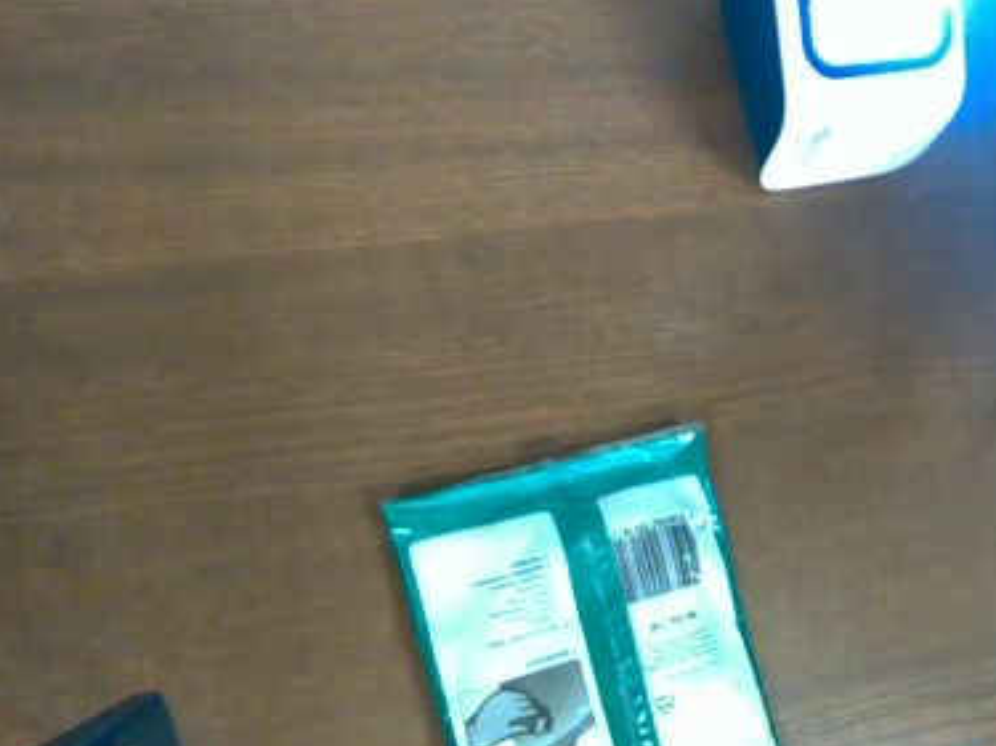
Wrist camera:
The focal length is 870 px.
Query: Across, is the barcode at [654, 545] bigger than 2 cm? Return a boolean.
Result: true
